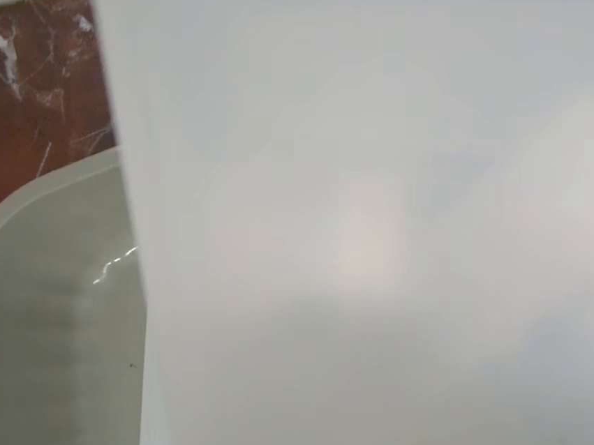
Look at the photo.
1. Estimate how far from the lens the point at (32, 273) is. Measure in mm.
268 millimetres.
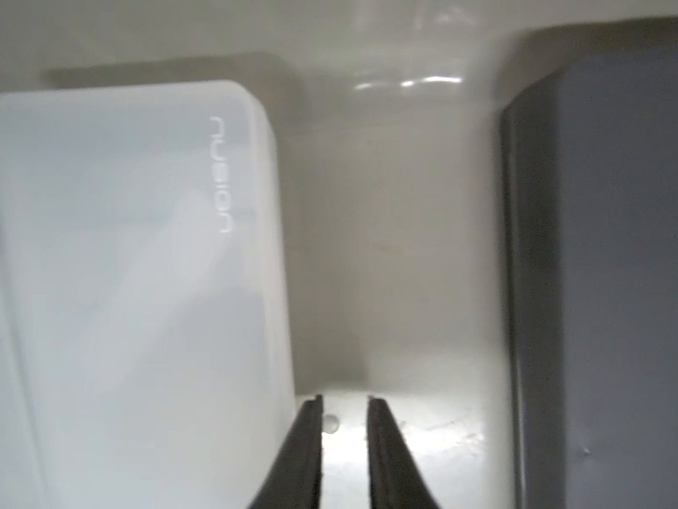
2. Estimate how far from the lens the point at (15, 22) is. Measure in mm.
90 millimetres.
